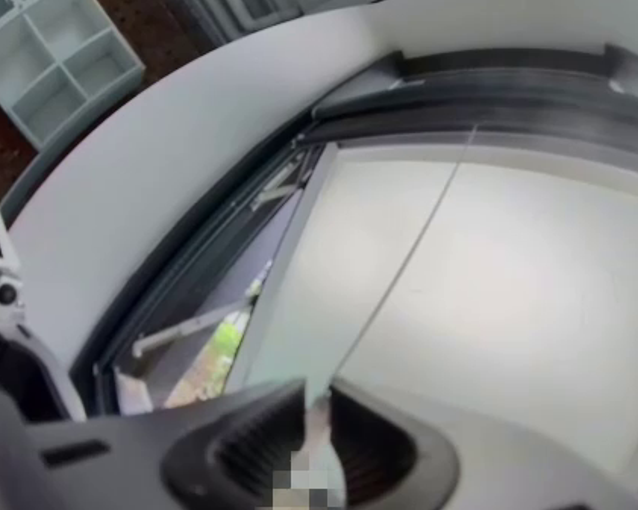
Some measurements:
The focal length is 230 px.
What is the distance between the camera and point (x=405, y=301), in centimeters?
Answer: 38.8 cm
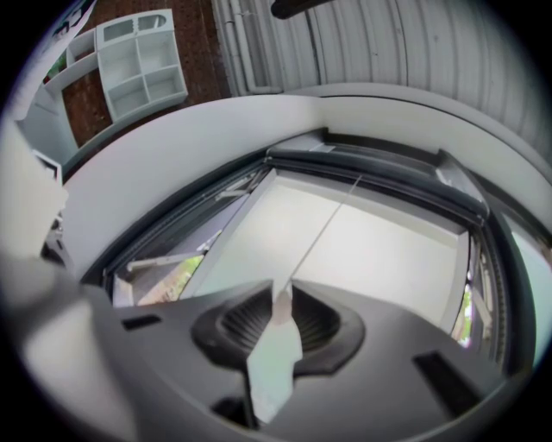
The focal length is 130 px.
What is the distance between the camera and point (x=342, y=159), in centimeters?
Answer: 37.1 cm
